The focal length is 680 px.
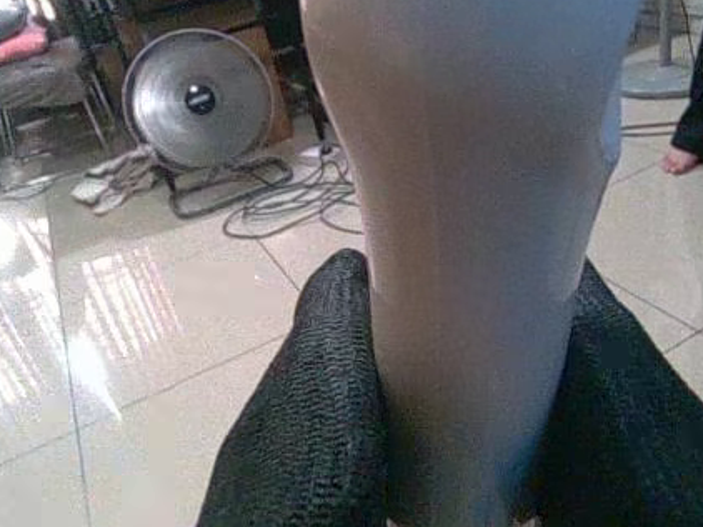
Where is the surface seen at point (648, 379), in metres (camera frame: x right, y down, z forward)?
(0.029, 0.011, 0.064)

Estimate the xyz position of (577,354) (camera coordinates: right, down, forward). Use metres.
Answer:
(0.023, 0.009, 0.067)

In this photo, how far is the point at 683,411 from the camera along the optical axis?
0.062 metres

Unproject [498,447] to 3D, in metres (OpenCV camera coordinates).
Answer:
(0.015, 0.018, 0.067)

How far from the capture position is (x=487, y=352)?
0.060m

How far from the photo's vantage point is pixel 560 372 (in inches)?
2.59

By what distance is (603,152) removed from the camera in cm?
5.6

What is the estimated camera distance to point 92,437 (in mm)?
1290

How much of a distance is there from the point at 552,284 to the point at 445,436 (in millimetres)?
20

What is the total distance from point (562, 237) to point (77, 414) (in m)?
1.444

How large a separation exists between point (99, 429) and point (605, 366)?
4.497 ft

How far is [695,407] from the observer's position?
63 millimetres

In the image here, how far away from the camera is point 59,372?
4.882ft

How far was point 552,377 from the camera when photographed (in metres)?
0.064

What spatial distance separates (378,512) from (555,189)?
31 millimetres

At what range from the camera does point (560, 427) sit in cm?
6.7

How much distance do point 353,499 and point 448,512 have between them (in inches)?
0.90
